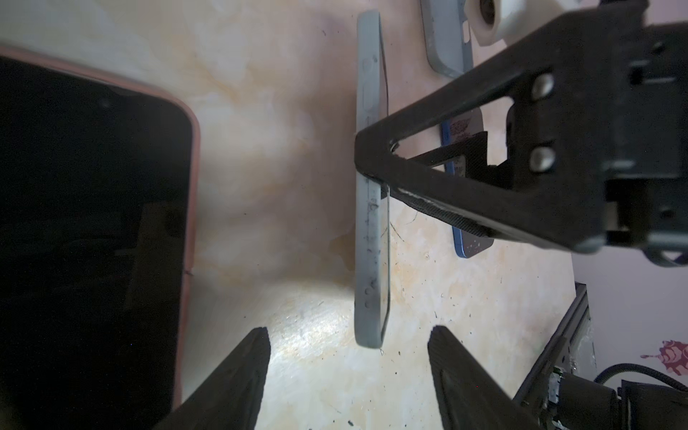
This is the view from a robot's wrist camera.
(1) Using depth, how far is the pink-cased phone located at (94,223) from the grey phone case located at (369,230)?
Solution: About 9.8cm
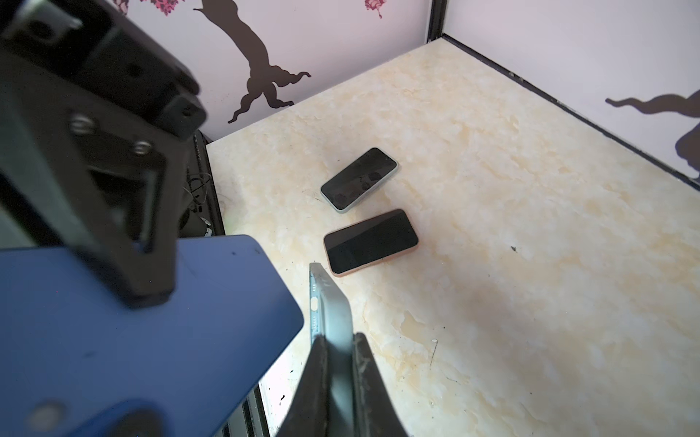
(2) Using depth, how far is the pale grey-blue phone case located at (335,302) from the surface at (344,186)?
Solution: About 37.7cm
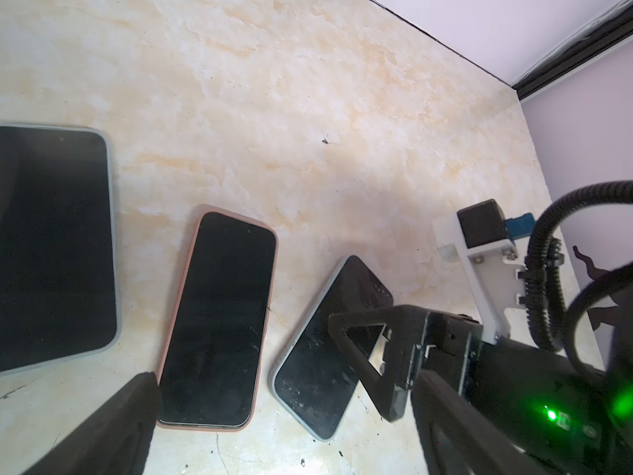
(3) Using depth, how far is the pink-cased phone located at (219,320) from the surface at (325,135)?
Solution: About 23.1cm
